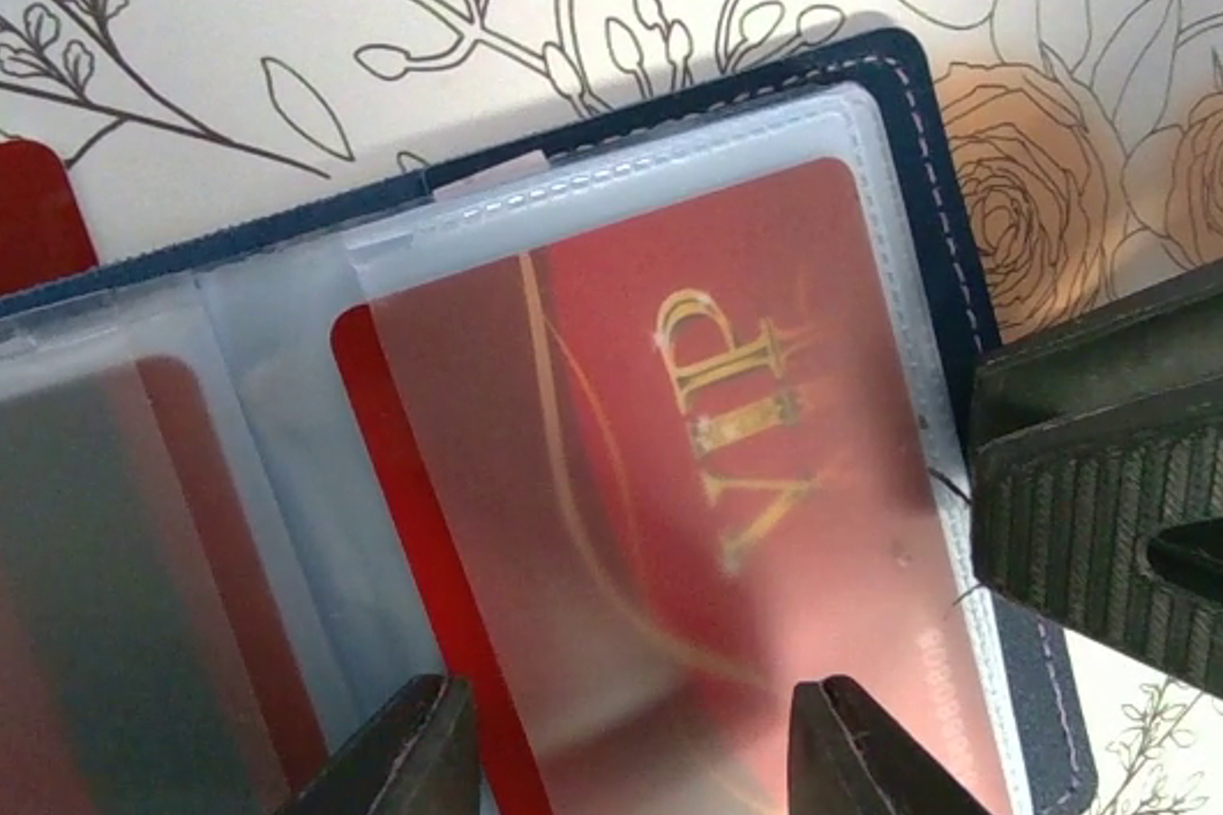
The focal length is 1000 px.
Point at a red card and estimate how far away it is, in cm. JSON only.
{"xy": [633, 407], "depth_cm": 10.0}
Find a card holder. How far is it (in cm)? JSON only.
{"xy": [204, 419], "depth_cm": 8.9}
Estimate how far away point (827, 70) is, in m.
0.110
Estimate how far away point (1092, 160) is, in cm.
12.6
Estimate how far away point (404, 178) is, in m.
0.096
